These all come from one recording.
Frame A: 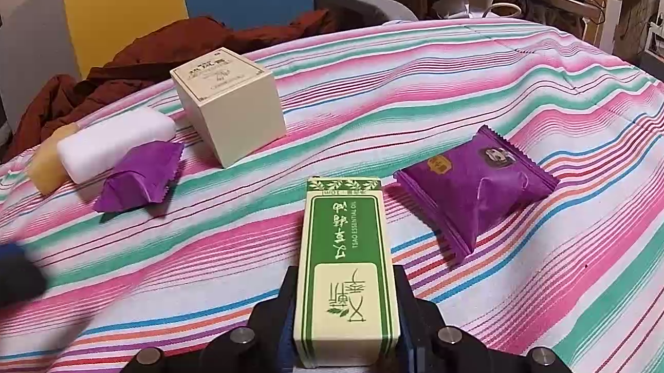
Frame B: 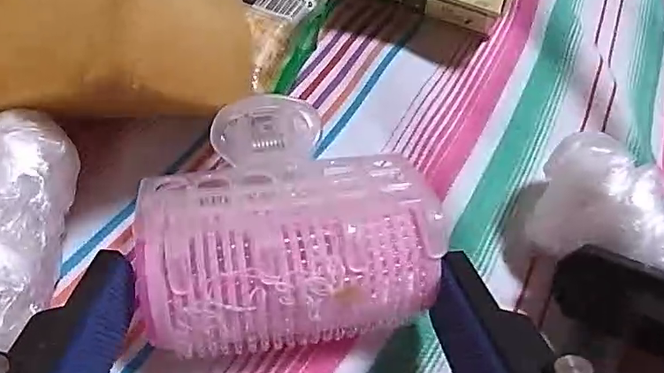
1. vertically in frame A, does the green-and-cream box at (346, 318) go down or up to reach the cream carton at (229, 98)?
up
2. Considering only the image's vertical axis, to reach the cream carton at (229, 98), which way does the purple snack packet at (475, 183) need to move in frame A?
up
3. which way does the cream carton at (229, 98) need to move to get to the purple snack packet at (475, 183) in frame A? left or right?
right
